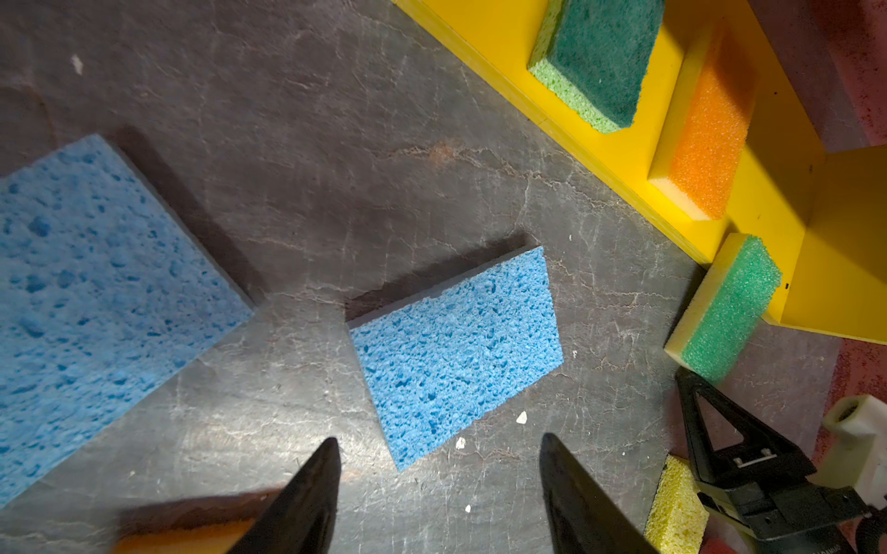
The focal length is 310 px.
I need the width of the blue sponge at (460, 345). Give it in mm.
77 mm
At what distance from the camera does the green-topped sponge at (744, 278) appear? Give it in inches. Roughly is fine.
11 in
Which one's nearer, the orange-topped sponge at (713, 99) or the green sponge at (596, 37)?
The green sponge
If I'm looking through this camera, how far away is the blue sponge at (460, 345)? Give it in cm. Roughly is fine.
17 cm
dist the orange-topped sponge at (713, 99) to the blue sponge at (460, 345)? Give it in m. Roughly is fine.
0.24 m
